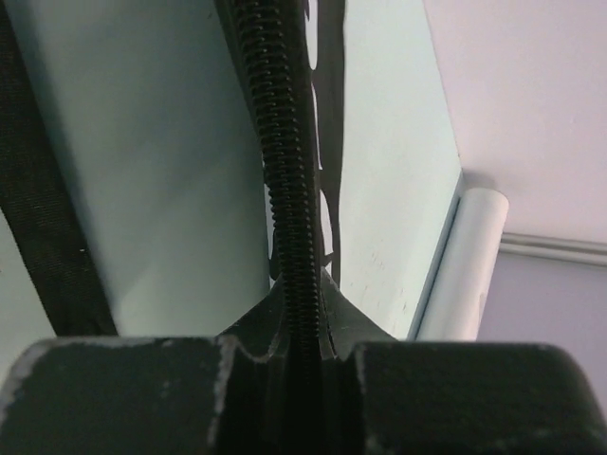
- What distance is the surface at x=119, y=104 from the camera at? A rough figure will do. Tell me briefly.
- 0.13 m or so.
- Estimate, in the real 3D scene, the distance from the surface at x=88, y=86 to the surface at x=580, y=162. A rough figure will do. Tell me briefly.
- 0.50 m
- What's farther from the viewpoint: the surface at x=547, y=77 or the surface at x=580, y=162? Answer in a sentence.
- I'd go with the surface at x=580, y=162.
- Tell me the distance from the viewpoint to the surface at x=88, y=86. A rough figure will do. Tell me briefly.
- 0.12 m.
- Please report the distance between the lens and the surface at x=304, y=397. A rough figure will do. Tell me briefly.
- Somewhere near 0.08 m.
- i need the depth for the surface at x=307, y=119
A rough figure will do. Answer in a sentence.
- The camera is 0.06 m from the surface at x=307, y=119.
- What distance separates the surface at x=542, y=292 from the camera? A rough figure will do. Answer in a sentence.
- That's 0.55 m.
